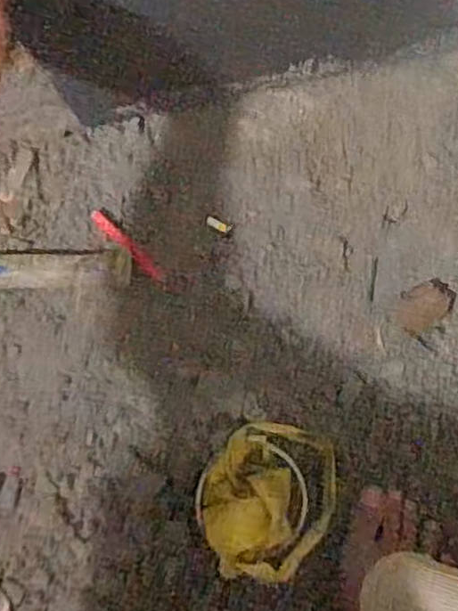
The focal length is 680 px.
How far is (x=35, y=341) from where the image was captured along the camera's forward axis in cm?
70.2

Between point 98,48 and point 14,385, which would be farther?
point 14,385

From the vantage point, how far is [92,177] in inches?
27.43

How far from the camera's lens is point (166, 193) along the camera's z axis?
69.0cm

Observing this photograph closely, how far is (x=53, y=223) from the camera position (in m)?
0.71

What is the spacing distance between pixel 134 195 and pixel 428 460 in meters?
0.38

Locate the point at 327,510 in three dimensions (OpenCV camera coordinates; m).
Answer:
(0.092, 0.183, 0.635)

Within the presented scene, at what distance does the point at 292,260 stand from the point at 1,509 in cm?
35.9

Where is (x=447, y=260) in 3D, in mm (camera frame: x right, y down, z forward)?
(216, -45, 649)

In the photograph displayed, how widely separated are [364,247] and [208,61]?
233 mm

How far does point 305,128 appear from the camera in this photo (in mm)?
675

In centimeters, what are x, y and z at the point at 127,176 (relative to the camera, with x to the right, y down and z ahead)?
(-10.1, -13.3, 69.5)

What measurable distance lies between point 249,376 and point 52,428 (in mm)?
194

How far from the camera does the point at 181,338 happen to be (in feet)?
2.20

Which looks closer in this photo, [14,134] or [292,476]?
[292,476]

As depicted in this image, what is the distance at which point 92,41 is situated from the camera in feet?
1.82

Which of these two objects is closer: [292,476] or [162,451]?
[292,476]

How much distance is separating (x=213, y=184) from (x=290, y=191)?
7.9 cm

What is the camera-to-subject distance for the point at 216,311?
0.67 m

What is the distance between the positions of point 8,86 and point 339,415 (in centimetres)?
45.8

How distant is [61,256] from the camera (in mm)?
671
